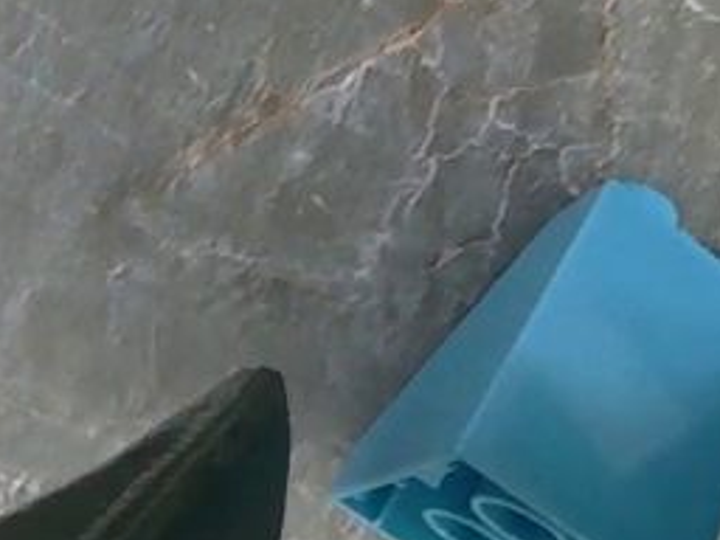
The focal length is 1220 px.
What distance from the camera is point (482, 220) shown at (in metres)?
0.156

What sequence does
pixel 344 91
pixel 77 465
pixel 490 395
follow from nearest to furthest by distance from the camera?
pixel 490 395
pixel 344 91
pixel 77 465

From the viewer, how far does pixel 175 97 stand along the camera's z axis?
156 mm

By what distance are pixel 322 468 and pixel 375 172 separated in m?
0.045

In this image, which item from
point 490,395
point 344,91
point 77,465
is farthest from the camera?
point 77,465

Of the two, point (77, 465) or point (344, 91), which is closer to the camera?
point (344, 91)

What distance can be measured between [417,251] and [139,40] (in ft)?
0.141

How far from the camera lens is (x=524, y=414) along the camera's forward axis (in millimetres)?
128

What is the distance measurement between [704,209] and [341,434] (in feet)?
0.193

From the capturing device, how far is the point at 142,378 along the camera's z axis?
0.567ft

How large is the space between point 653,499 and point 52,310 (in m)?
0.086

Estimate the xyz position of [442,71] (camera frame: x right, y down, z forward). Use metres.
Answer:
(0.011, -0.024, 0.149)

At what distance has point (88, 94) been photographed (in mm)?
158

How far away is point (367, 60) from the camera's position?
0.150 metres

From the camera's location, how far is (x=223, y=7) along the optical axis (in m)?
0.151

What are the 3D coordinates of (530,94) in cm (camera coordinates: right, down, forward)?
(2.1, -2.2, 14.8)

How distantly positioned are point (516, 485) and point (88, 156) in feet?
0.235

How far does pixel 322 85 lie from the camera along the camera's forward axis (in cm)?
15.2

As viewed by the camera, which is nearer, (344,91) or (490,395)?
(490,395)

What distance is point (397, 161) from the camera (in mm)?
155

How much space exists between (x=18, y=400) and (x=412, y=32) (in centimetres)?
7.6

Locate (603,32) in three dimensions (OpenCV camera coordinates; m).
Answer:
(0.030, -0.029, 0.144)
